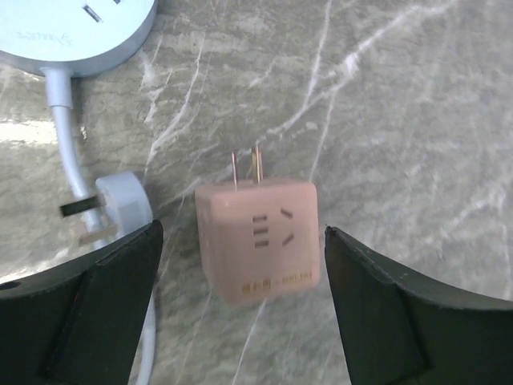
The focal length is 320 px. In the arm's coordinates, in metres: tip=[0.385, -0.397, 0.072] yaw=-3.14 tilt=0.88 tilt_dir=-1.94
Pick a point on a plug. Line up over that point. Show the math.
Plug: at (258, 241)
Spot straight below the gripper: (243, 231)
Offset right in the picture ≈ 0.008 m
Offset up in the picture ≈ -0.005 m
Picture right, in the arm's axes = (cos(yaw), sin(yaw)) = (cos(-3.14), sin(-3.14)) = (-1.000, -0.002)
Picture up, in the arm's axes = (-sin(yaw), cos(yaw)) = (0.002, -1.000)
Move = offset right * picture right + offset up * picture up = 0.008 * (-1.000, -0.002) + (-0.005) * (0.002, -1.000) = (-0.008, 0.005) m
Target = tip + move = (0.385, -0.397) + (-0.008, 0.005) = (0.377, -0.392) m
Distance to move = sqrt((-0.008)^2 + 0.005^2) = 0.009 m
Lined up before the move (within 0.02 m)? 0.009 < 0.02, so yes
